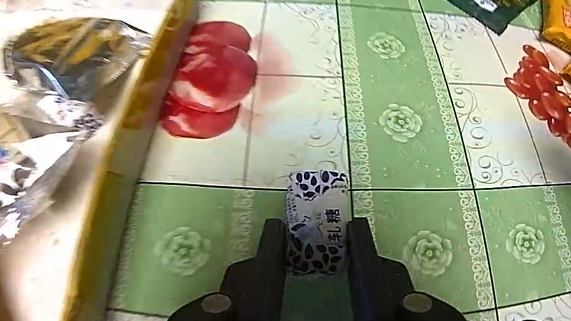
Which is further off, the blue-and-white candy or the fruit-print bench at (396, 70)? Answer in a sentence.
In this photo, of the blue-and-white candy and the fruit-print bench, the more distant one is the fruit-print bench.
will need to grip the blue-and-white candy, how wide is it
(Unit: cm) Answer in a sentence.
A grasp on the blue-and-white candy requires a jaw opening of about 1.9 centimetres.
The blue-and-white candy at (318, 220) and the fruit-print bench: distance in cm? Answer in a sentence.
From the blue-and-white candy to the fruit-print bench it is 11.9 centimetres.
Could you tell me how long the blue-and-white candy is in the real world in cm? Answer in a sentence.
Based on the photo, the length of the blue-and-white candy is estimated at 3.4 centimetres.
